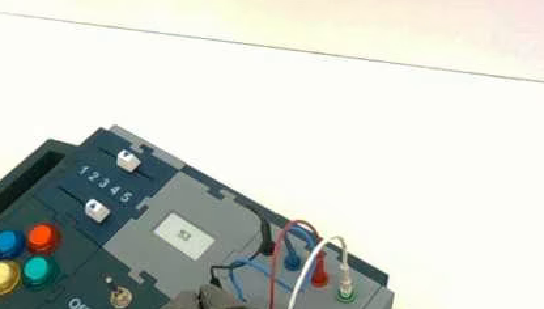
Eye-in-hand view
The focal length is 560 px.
distance from camera to the spot at (199, 113)? Report lengths in centimeters. It's 66.7 cm away.
Estimate how far from the lens the spot at (493, 77) is. Report lengths in centimeters. Maybe 65.8 cm.
What distance is the spot at (304, 187) from the camera at? Report lengths in centimeters. The depth is 57.8 cm.
Which is nearer to us in this shot, the spot at (430, 60) or the spot at (504, 235)? The closer one is the spot at (504, 235).
I need the actual distance from the spot at (377, 3) to the spot at (199, 113), not the on-screen one. Report lengths in centimeters. About 22.7 cm.
